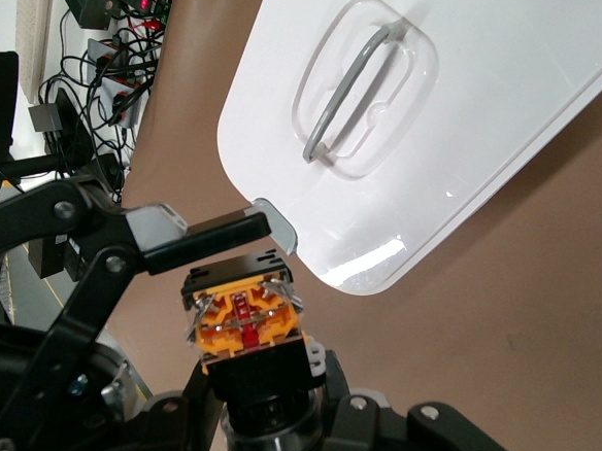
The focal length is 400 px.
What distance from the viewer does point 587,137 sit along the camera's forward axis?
13.59 inches

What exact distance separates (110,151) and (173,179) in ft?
0.799

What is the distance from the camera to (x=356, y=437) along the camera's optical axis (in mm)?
97

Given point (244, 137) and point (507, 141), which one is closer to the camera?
point (507, 141)

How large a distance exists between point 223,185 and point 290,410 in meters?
0.562

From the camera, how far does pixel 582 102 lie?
223 mm

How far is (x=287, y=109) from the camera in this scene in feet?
1.131

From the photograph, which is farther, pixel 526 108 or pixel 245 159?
pixel 245 159

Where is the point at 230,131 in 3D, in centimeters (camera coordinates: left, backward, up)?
(7.0, -39.2, 9.3)

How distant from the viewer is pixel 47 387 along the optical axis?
4.38 inches

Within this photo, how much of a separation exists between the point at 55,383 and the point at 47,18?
3.334 feet

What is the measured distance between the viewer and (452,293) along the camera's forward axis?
470mm

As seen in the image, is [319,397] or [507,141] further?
[507,141]

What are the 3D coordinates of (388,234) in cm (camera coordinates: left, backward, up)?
(-7.0, -32.2, -0.7)

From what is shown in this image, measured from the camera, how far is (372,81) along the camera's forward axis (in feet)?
0.950

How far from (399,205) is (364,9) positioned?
0.142m

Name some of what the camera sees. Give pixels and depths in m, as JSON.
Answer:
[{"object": "orange switch", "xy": [244, 316], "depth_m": 0.123}]

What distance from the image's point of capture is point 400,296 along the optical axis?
0.515 metres
